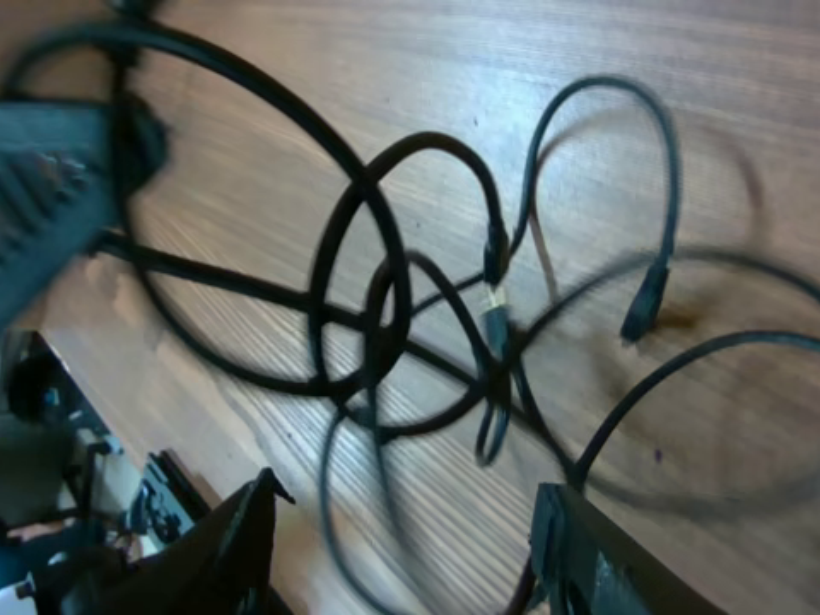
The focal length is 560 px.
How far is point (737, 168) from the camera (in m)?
0.269
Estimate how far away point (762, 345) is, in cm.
26.1
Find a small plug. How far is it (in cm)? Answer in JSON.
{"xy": [639, 323], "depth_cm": 29.6}
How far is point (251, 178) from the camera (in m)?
0.511
